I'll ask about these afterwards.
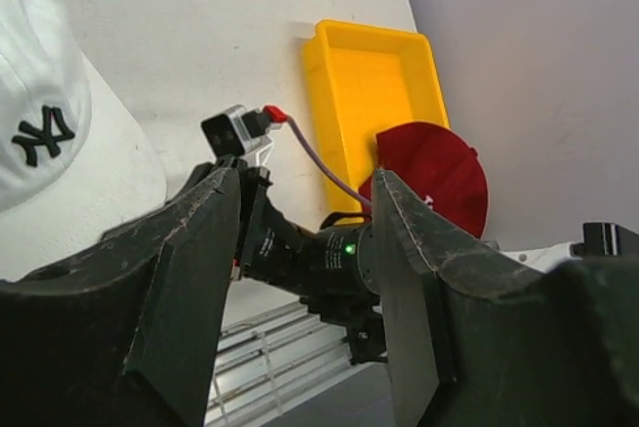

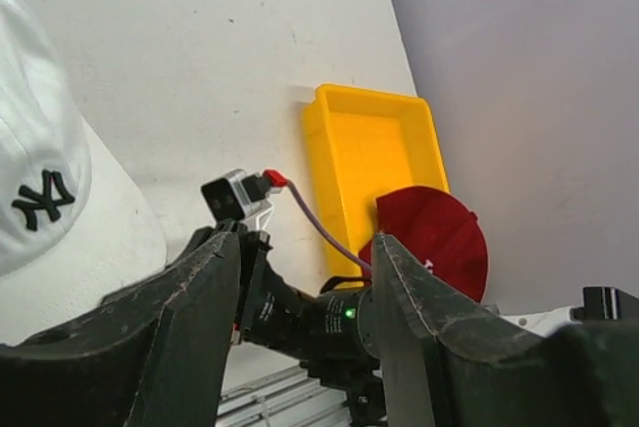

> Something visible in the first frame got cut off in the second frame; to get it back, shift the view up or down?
down
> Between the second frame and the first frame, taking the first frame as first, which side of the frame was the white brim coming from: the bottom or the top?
the top
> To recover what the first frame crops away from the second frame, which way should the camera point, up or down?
up
